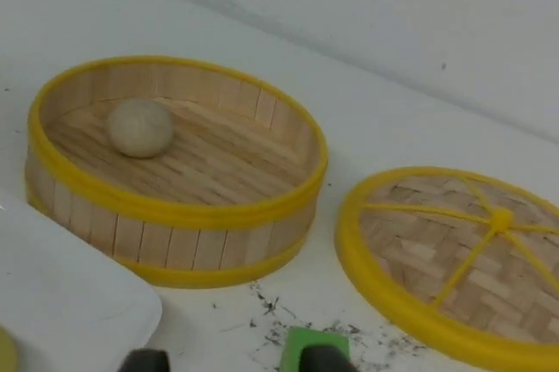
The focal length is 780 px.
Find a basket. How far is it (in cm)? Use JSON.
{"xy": [199, 212], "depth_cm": 48.8}
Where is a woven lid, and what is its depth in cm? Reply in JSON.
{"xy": [475, 263], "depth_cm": 54.3}
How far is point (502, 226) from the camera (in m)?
0.566
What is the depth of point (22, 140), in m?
0.645
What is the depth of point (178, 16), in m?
0.911
